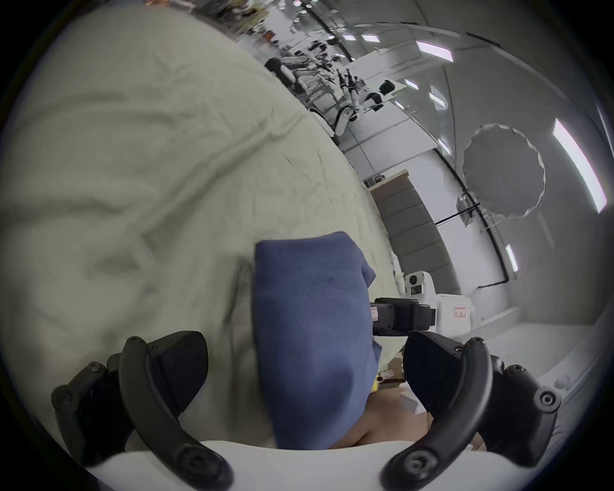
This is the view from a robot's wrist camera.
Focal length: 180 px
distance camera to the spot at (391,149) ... 2.707 meters.
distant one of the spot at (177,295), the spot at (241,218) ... The spot at (241,218).
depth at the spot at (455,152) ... 5.744 meters.
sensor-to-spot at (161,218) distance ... 0.088 meters.
